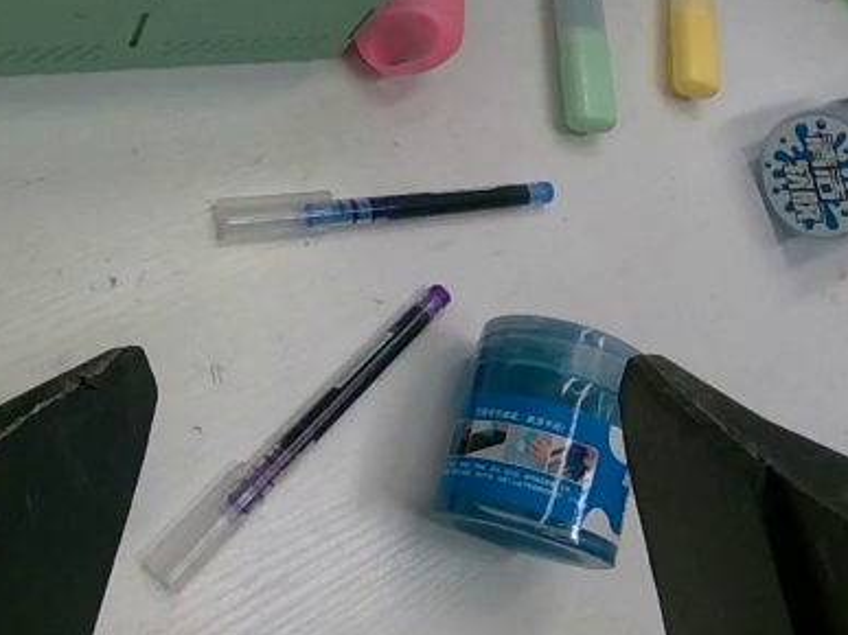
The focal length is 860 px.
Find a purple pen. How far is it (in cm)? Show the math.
Pixel: (207, 524)
Opposite edges: (154, 576), (444, 287)
Apparent span = √((444 - 154)² + (576 - 287)²) = 409 px
True span ≈ 14.1 cm
Depth = focal length × true span / apparent span = 860 × 14.1 / 409 = 29.6 cm
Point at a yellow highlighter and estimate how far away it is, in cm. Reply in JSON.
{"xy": [695, 68], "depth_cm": 40.2}
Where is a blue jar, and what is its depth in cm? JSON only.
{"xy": [533, 480], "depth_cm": 26.8}
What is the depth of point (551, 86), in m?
0.38
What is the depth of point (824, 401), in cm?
41.9
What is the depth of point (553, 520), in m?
0.27
